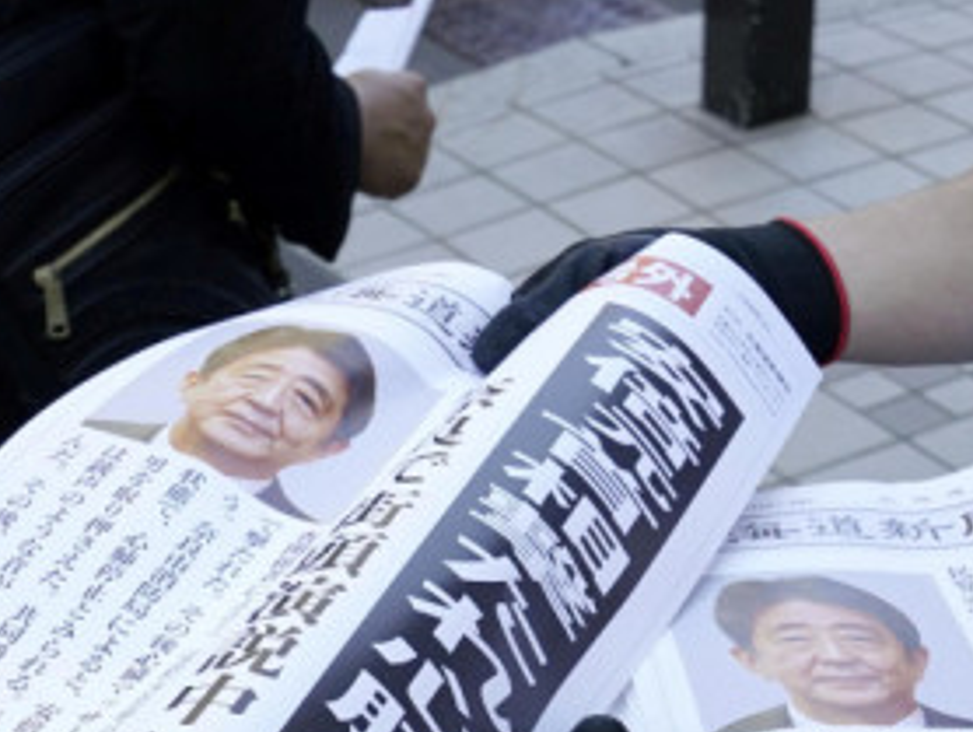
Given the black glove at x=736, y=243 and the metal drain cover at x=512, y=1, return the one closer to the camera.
The black glove.
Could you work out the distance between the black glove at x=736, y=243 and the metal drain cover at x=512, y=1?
Approx. 2.73 m.
